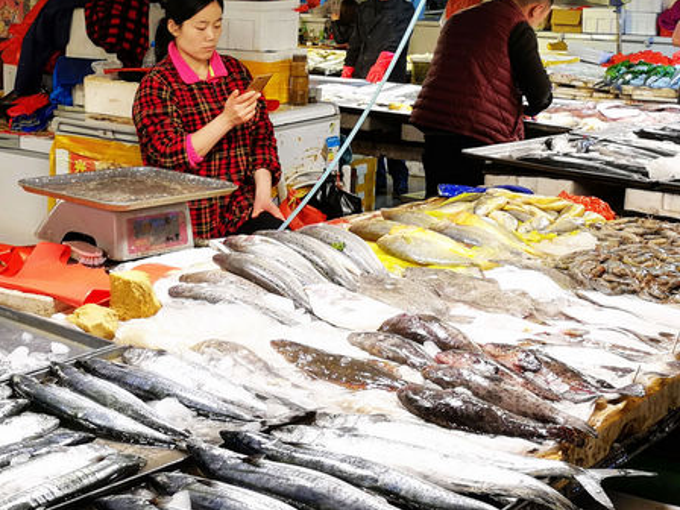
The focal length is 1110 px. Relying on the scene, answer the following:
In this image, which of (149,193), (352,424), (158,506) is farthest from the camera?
(149,193)

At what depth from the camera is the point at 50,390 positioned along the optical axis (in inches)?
97.7

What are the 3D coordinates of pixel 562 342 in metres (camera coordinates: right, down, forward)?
(0.63, 0.25, 3.33)

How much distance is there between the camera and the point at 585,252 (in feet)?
14.8

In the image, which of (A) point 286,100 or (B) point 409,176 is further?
(B) point 409,176

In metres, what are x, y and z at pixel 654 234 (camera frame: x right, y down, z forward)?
(1.28, -0.09, 4.80)

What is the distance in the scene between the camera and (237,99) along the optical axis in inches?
197

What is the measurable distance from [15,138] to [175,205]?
427 centimetres

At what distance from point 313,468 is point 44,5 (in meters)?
7.26

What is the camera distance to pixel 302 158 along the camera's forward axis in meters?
8.27

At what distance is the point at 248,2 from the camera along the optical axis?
786cm

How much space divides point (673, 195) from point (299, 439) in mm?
3940

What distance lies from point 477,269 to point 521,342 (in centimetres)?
85

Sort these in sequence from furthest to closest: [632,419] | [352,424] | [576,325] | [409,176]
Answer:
1. [409,176]
2. [576,325]
3. [632,419]
4. [352,424]

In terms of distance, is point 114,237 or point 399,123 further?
point 399,123

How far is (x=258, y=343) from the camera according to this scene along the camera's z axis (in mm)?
3076

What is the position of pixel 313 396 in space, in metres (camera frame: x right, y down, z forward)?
(-0.07, 0.35, 2.77)

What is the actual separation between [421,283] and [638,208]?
247 centimetres

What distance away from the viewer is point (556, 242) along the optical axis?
4667 millimetres

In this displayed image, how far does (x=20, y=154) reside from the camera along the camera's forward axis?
8158 mm

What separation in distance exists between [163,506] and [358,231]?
2.57 meters

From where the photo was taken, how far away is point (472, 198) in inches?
206

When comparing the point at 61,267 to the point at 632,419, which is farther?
the point at 61,267
